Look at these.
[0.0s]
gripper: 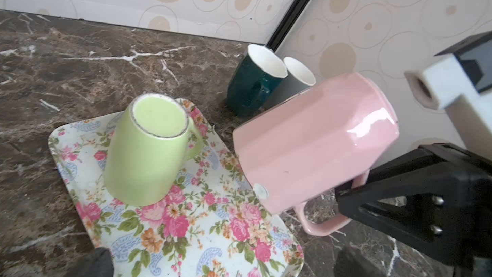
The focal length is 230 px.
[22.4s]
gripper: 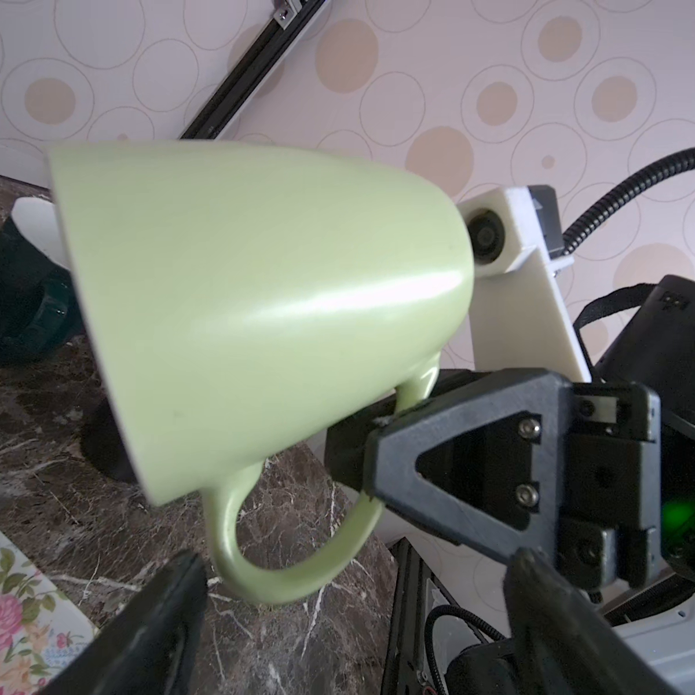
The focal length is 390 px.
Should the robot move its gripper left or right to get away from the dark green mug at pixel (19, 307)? right
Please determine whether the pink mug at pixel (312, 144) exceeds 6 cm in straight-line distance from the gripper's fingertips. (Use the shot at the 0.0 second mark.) yes
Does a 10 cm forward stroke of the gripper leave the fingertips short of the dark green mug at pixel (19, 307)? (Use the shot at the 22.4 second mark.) yes
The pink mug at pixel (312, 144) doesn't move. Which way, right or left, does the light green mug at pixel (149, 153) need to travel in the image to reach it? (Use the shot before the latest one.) right
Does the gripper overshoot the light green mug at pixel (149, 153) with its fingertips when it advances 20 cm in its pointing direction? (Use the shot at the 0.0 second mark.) yes
